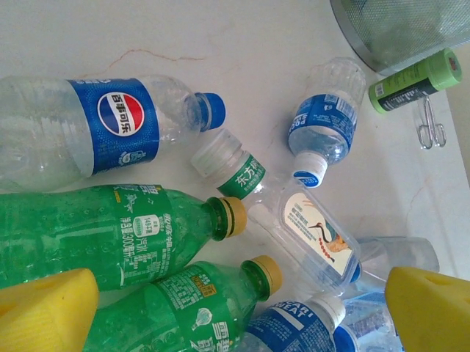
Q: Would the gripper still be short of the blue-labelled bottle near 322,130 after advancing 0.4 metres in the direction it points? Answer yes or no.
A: No
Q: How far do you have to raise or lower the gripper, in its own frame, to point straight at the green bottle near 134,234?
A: Down by 0.021 metres
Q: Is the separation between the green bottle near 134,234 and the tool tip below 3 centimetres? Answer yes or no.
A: No
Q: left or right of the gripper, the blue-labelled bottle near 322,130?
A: Right
